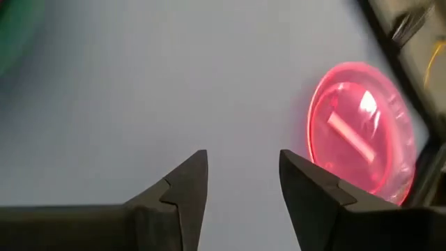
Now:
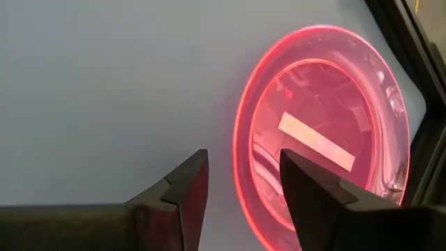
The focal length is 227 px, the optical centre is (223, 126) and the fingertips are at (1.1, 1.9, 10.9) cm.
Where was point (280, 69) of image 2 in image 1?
[332, 85]
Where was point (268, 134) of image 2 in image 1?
[323, 124]
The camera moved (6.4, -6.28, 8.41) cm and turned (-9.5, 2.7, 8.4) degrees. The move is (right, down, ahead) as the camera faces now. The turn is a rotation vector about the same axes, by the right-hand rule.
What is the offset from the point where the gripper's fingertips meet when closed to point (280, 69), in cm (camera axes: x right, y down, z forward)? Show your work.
In image 1: (332, 85)
Lens distortion: small
Without the rotation = (332, 85) rotated by (9.5, -2.7, -8.4) degrees = (314, 30)
Shift in y = 30 - 69 = -39 px
Pixels from centre = 30 - 126 = -96 px
Depth = (focal length · move down - pixels from centre · move ahead) / shift = (227 · (-6.28) - (-96) · 8.41) / (-39) = (-1425.56 - (-807.36)) / (-39) = -618.2 / (-39) = 15.9 cm
Right of the camera = (x - centre x) · depth / focal length = (280 - 223) · 15.9 / 227 = 4.0 cm
Down from the camera = (y - centre y) · depth / focal length = (69 - 126) · 15.9 / 227 = -4.0 cm
Offset = (right, down, depth) - fingertips = (4.0, -4.0, 15.9) - (1.1, 1.9, 10.9) = (2.9, -5.9, 5.0) cm
Between the fingers? no
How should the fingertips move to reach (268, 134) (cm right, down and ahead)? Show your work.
In image 1: (323, 124)
Lens distortion: small
Without the rotation = (323, 124) rotated by (9.5, -2.7, -8.4) degrees = (308, 73)
Shift in y = 73 - 134 = -61 px
Pixels from centre = 73 - 126 = -53 px
Depth = (focal length · move down - pixels from centre · move ahead) / shift = (227 · (-6.28) - (-53) · 8.41) / (-61) = (-1425.56 - (-445.73)) / (-61) = -979.83 / (-61) = 16.1 cm
Right of the camera = (x - centre x) · depth / focal length = (268 - 223) · 16.1 / 227 = 3.2 cm
Down from the camera = (y - centre y) · depth / focal length = (134 - 126) · 16.1 / 227 = 0.6 cm
Offset = (right, down, depth) - fingertips = (3.2, 0.6, 16.1) - (1.1, 1.9, 10.9) = (2.1, -1.3, 5.2) cm
Between the fingers? no
